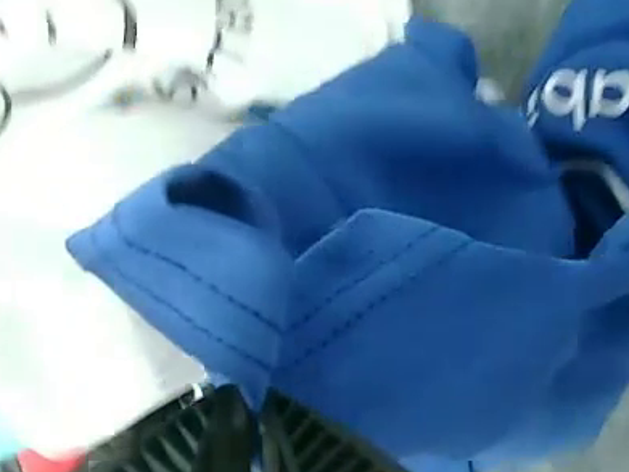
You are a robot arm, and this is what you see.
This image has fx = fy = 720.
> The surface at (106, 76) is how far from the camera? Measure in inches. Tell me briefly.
Somewhere near 9 in.
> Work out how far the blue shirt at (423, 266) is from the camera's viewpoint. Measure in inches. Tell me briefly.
Roughly 5 in from the viewpoint.
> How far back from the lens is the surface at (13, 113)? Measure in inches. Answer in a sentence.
That's 8 in.
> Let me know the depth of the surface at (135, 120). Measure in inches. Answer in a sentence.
The depth is 9 in.
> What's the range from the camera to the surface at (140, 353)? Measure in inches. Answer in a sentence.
The depth is 9 in.
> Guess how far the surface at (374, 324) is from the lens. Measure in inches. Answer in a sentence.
It's about 5 in away.
